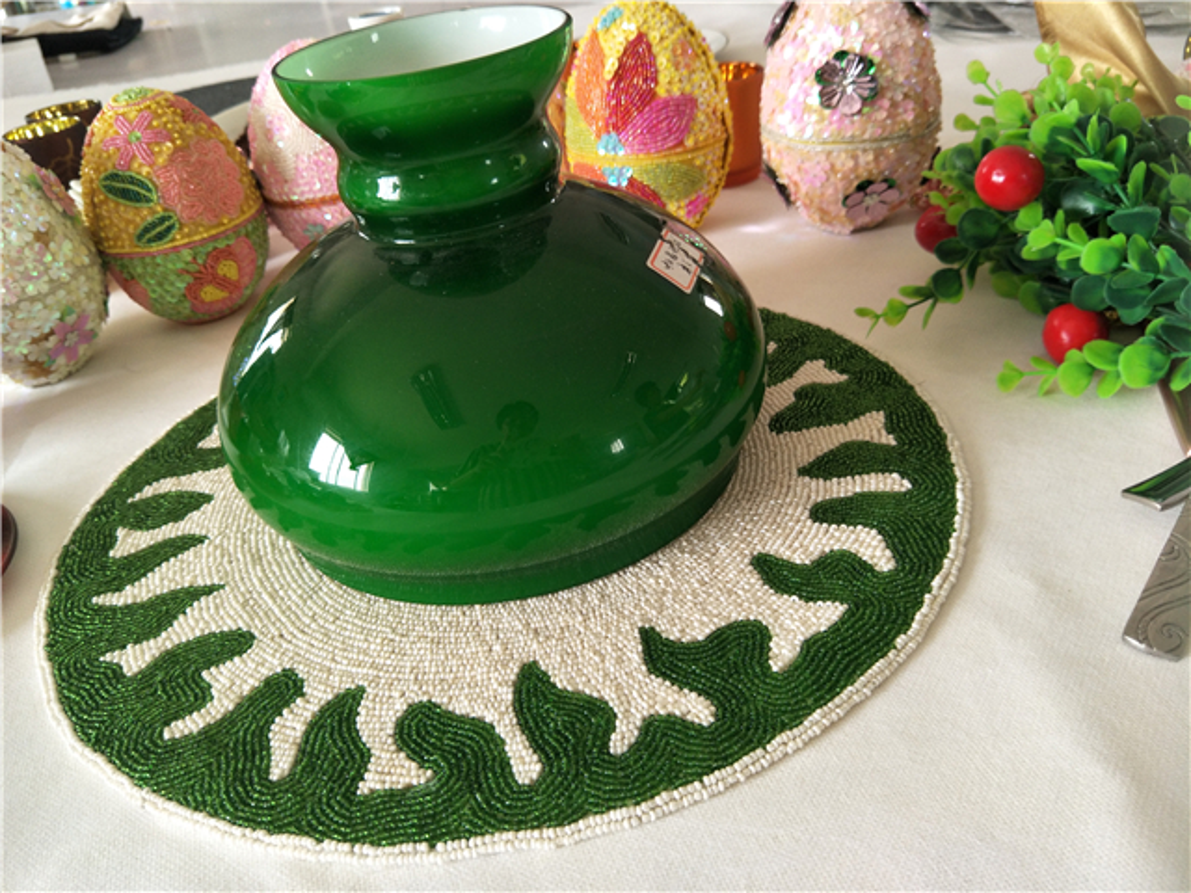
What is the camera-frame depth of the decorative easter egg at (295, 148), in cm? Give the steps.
Opposite edges: (273, 53), (309, 244)
True span parallel to the image plane ≈ 12.5 cm
Apparent span = √((309 - 273)² + (244 - 53)²) = 194 px
Focal length ≈ 830 px
Distance = focal length · true span / apparent span = 830 · 12.5 / 194 = 53.5 cm
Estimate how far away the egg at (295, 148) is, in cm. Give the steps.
Opposite edges: (273, 53), (311, 242)
True span parallel to the image plane ≈ 12.4 cm
Apparent span = √((311 - 273)² + (242 - 53)²) = 193 px
Distance = focal length · true span / apparent span = 830 · 12.4 / 193 = 53.3 cm
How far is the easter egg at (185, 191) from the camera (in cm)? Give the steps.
Opposite edges: (173, 93), (173, 321)
True span parallel to the image plane ≈ 14.1 cm
Apparent span = 321 - 93 = 228 px
Distance = focal length · true span / apparent span = 830 · 14.1 / 228 = 51.3 cm
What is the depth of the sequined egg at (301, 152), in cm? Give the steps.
Opposite edges: (273, 53), (311, 242)
True span parallel to the image plane ≈ 12.4 cm
Apparent span = √((311 - 273)² + (242 - 53)²) = 193 px
Distance = focal length · true span / apparent span = 830 · 12.4 / 193 = 53.3 cm
